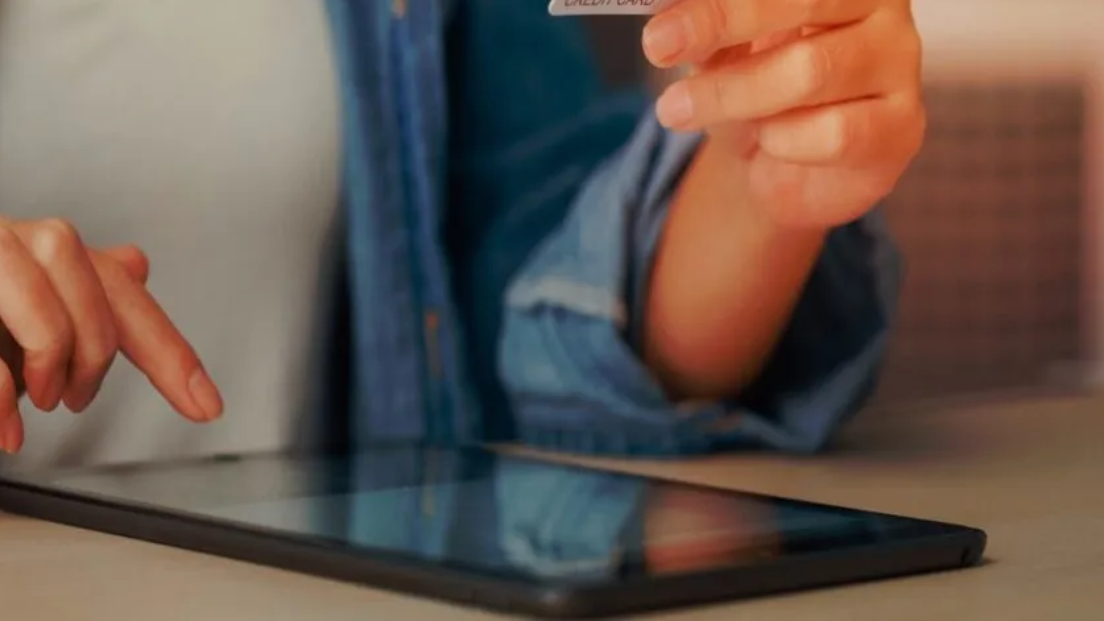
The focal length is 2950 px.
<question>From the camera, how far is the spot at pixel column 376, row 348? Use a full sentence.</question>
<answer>The z-distance from the camera to the spot at pixel column 376, row 348 is 1171 millimeters.</answer>
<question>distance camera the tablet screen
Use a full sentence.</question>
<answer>The tablet screen sits 804 millimeters from the camera.</answer>
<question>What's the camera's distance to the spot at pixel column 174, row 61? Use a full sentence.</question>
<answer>From the viewpoint of this photo, the spot at pixel column 174, row 61 is 1139 millimeters away.</answer>
